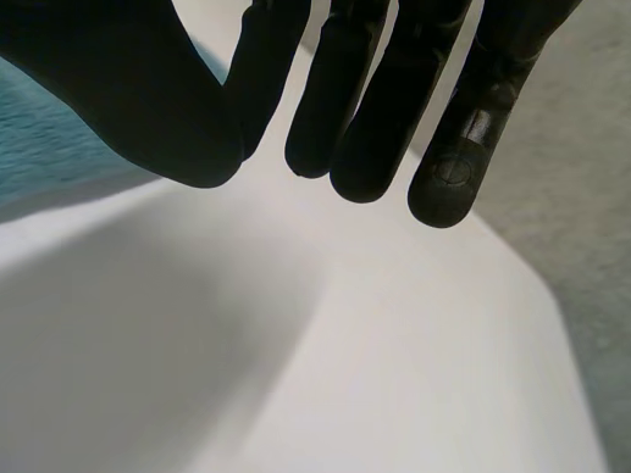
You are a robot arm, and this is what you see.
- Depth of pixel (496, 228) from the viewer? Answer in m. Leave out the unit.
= 0.669
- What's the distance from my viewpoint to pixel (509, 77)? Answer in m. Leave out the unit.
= 0.124
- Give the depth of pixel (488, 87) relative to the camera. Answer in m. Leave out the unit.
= 0.123
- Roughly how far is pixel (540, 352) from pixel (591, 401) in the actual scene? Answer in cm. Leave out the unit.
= 31.5
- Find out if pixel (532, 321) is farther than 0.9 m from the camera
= No.
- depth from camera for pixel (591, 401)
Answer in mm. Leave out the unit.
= 722
